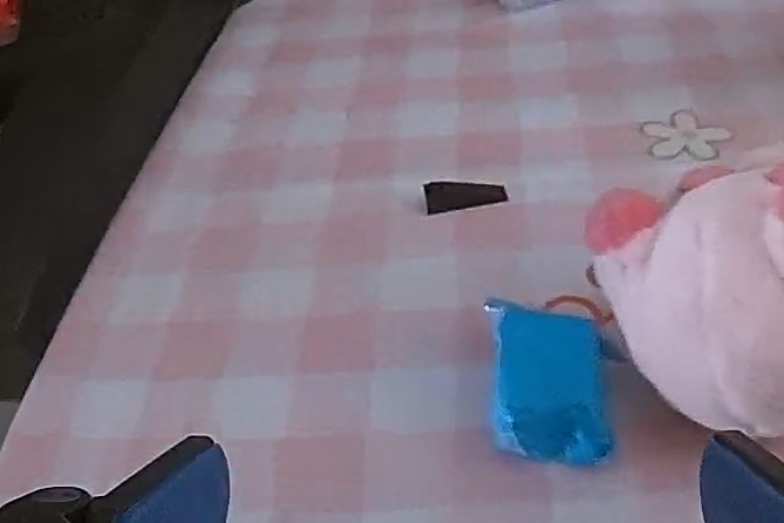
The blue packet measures three centimetres across.
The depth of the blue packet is twenty-four centimetres.
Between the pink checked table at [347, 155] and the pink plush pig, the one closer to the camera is the pink plush pig.
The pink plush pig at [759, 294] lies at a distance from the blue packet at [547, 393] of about seven centimetres.
